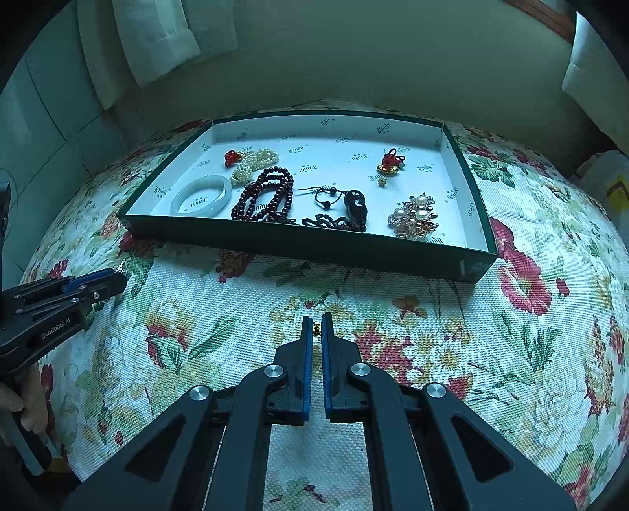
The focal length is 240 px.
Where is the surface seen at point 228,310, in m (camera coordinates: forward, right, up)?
(0.151, -0.060, -0.032)

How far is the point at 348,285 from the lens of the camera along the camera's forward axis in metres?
0.156

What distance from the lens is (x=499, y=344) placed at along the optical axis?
119 millimetres

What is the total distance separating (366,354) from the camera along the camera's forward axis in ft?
0.420

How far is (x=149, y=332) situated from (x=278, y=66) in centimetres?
54.1

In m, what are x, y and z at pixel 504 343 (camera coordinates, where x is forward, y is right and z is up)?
(0.118, 0.124, -0.054)

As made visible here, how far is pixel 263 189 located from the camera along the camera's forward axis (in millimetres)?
216

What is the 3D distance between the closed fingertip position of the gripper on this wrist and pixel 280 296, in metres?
0.039

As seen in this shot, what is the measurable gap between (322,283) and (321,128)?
225mm

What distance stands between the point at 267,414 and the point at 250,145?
31.5 centimetres

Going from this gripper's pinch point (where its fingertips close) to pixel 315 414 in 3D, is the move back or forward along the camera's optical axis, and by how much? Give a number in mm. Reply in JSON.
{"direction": "back", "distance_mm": 19}

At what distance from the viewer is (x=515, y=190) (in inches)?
8.22

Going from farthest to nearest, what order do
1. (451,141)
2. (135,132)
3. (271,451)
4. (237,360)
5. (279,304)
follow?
(135,132) > (451,141) > (279,304) > (237,360) > (271,451)

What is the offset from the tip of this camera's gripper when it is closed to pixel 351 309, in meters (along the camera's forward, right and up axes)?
(0.017, 0.020, 0.008)

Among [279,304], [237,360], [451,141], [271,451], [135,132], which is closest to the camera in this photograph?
[271,451]

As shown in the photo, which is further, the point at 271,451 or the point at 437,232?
the point at 437,232

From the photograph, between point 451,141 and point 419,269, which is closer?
point 419,269

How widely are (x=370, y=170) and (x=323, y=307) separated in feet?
0.509

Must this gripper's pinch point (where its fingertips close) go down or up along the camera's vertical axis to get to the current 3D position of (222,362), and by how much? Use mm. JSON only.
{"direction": "down", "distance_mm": 24}

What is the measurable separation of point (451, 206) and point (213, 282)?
21.1 centimetres

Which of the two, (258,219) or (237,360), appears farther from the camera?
(258,219)

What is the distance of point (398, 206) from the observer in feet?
0.638

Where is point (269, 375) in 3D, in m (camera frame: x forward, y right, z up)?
(0.076, -0.017, -0.039)

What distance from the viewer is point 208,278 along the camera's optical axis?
0.168 metres

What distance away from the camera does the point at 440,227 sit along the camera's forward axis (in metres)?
0.178

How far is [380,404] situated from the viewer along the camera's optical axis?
0.061m

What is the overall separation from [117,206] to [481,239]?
1.413 feet
